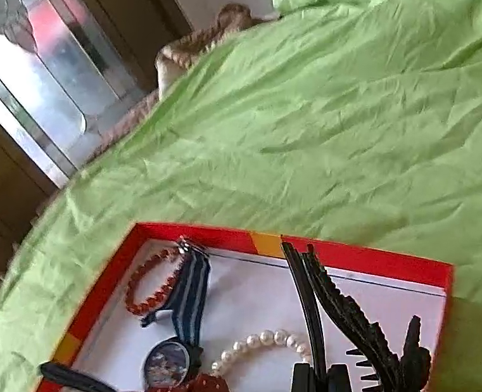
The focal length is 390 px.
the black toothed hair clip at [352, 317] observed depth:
4.9 inches
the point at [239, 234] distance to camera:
10.7 inches
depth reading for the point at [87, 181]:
20.2 inches
